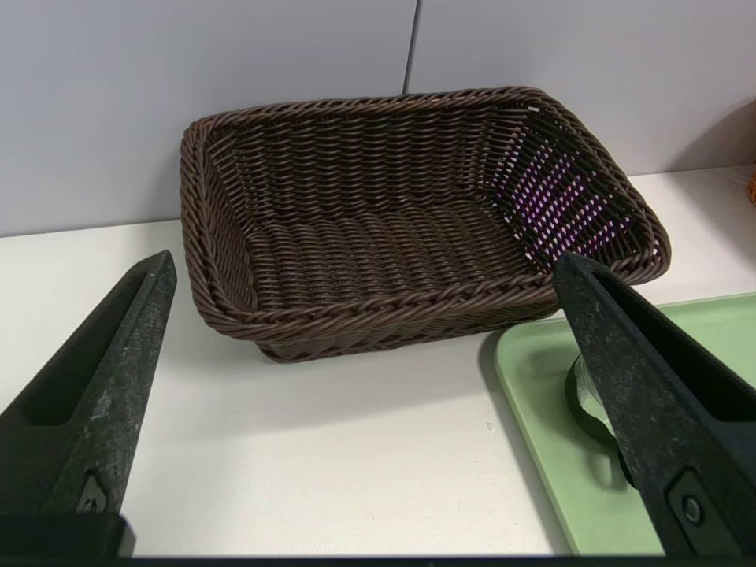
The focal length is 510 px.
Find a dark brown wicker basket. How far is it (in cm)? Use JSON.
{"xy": [419, 219], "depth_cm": 45.0}
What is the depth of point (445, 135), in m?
0.419
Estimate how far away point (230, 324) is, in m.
0.269
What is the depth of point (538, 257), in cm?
41.4
